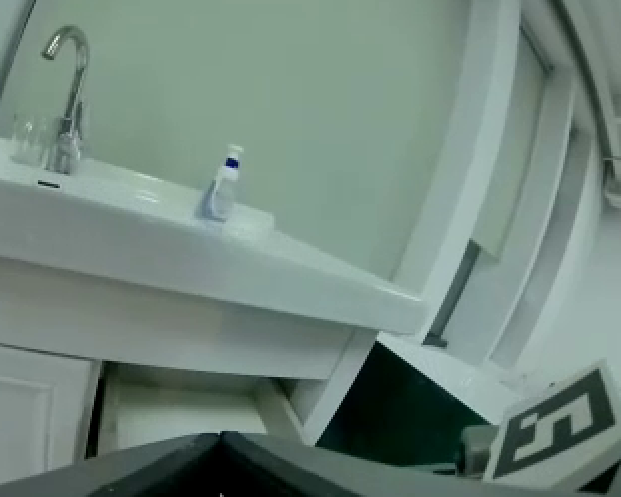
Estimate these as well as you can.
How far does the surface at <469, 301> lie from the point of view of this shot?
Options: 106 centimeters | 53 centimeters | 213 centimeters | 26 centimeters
213 centimeters
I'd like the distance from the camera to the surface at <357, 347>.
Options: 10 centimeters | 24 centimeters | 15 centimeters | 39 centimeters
39 centimeters
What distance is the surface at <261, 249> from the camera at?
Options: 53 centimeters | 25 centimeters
25 centimeters
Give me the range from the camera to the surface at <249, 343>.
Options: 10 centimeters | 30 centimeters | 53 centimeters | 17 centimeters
30 centimeters
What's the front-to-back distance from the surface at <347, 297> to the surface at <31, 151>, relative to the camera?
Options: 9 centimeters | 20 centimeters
9 centimeters
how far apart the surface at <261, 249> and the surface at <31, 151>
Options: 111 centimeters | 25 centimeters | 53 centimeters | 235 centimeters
53 centimeters
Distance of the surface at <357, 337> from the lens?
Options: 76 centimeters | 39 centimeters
39 centimeters
